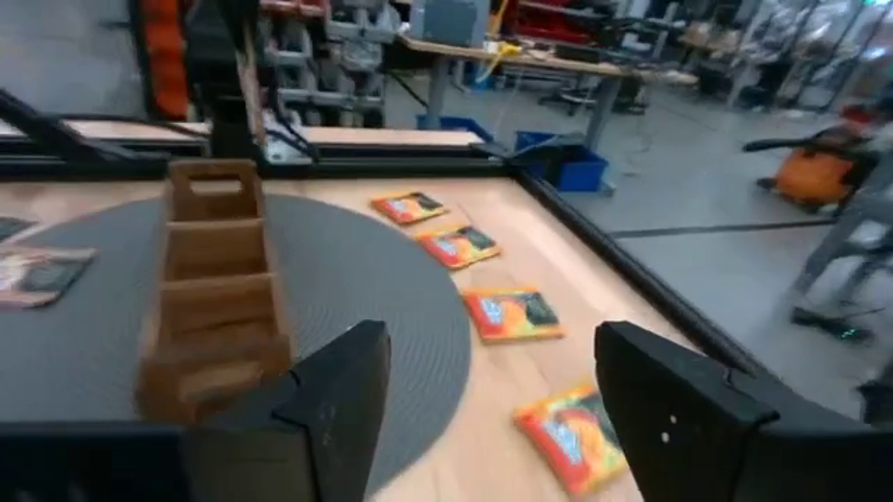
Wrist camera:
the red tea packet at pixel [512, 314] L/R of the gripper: right
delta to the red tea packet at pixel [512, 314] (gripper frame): 4.4 cm to the right, 13.0 cm down, 24.6 cm forward
